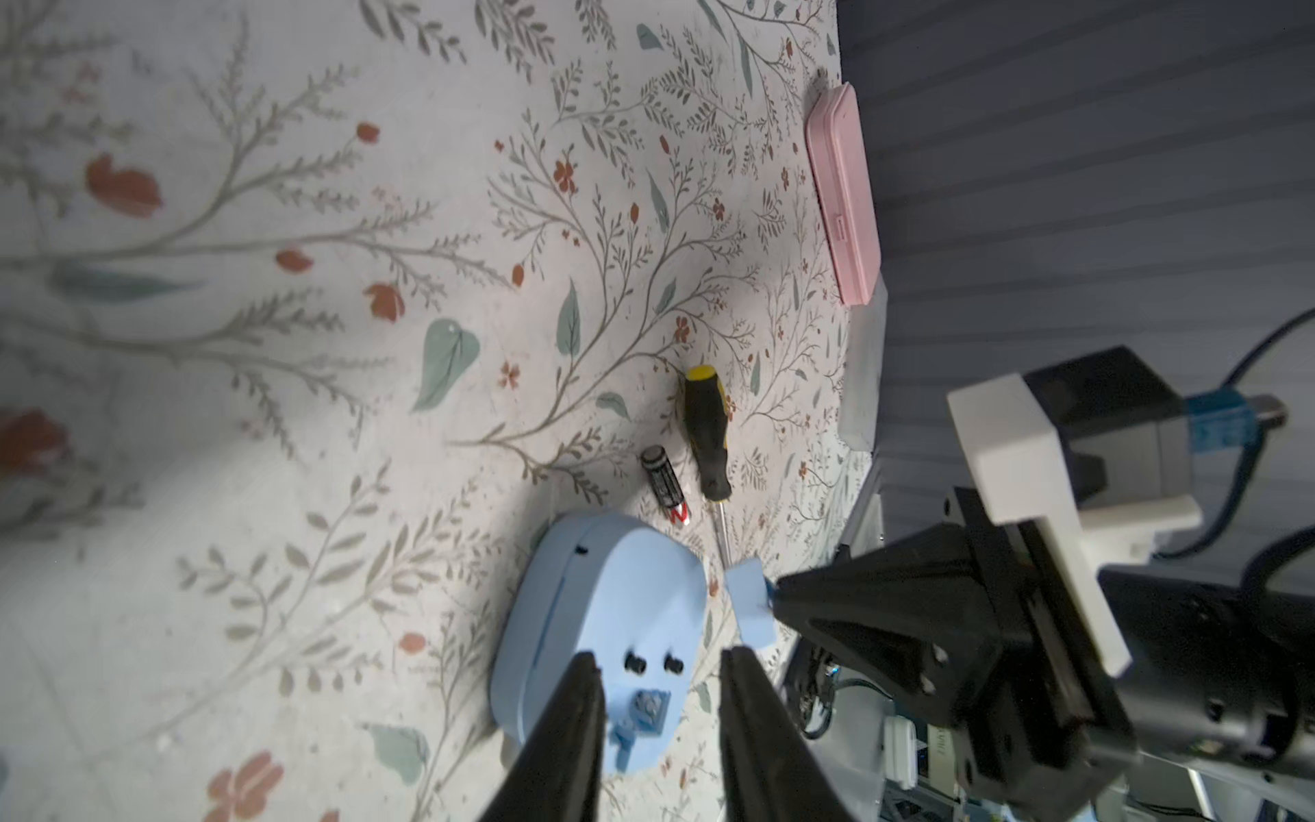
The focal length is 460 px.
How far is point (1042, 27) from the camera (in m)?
0.449
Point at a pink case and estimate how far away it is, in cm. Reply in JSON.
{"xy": [833, 132], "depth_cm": 41.2}
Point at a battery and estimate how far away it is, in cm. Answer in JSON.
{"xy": [655, 460], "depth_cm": 23.9}
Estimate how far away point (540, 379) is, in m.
0.191
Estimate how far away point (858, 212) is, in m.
0.469
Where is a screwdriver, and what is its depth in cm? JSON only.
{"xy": [705, 395], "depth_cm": 25.6}
